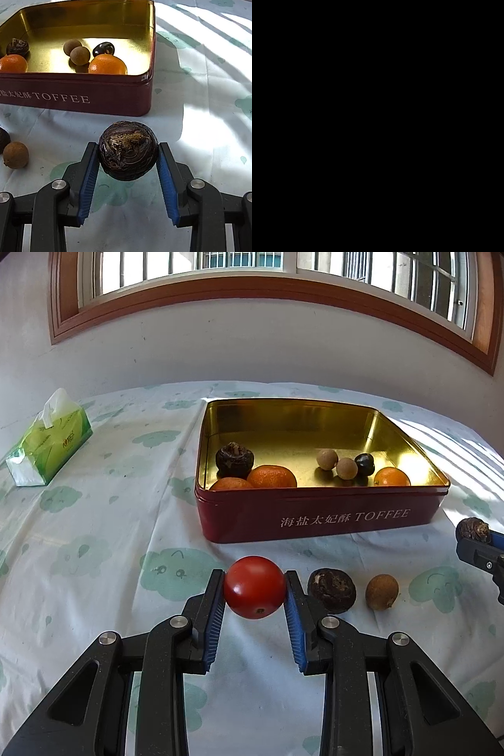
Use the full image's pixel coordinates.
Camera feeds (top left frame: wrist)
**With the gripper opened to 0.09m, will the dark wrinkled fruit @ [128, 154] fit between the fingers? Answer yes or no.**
Yes

